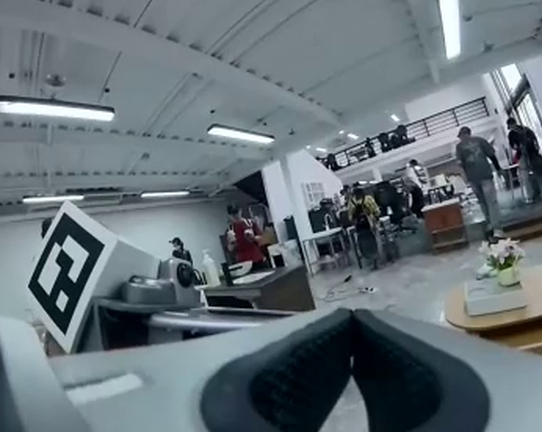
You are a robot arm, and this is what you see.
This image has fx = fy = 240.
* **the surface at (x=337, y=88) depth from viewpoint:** 311cm
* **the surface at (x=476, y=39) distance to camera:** 182cm
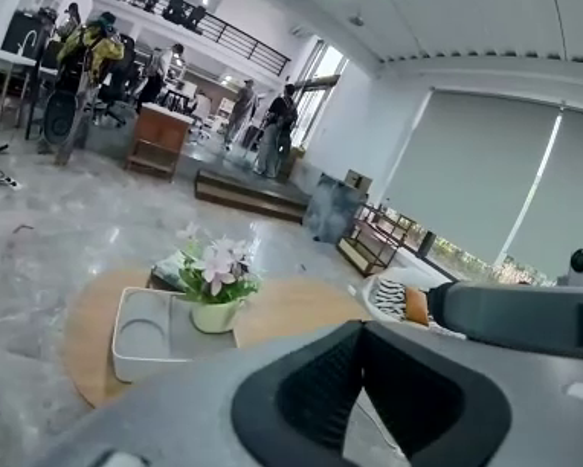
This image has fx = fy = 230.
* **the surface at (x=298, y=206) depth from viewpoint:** 347cm
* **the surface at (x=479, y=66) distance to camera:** 153cm
